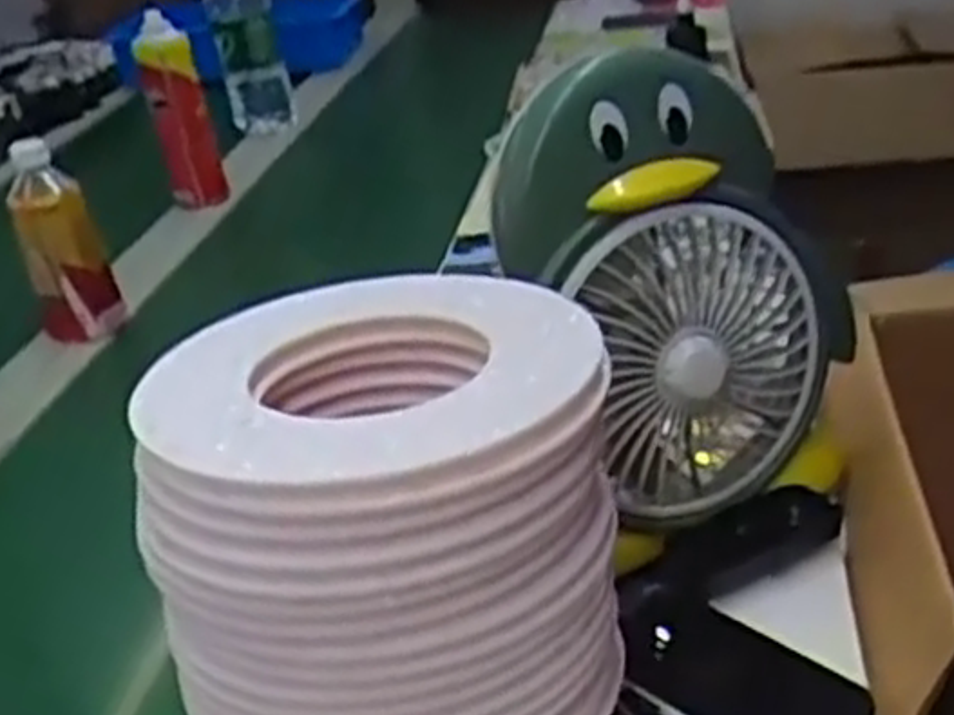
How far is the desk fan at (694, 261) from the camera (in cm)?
74.5
